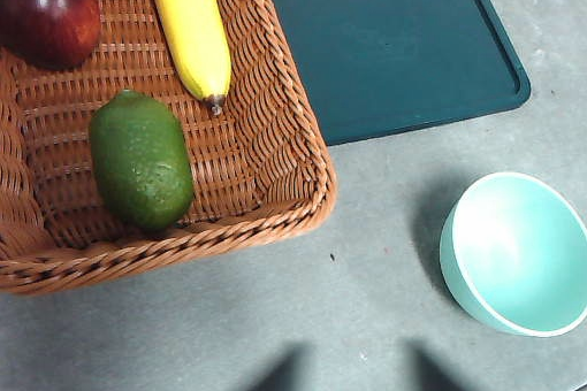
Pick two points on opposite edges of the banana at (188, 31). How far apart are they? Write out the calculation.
Actual span ≈ 3.9 cm
Opposite edges: (166, 37), (223, 22)
Span in the image = √((223 − 166)² + (37 − 22)²) = 59 px
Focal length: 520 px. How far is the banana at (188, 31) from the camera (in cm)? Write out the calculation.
Distance = focal length × actual span / span in the image = 520 × 3.9 / 59 = 34.4 cm
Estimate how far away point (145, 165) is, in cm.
28.4
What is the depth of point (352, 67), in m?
0.43
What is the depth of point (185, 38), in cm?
34.0
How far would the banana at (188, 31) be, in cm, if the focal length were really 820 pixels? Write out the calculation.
Distance = focal length × actual span / span in the image = 820 × 3.9 / 59 = 54.2 cm
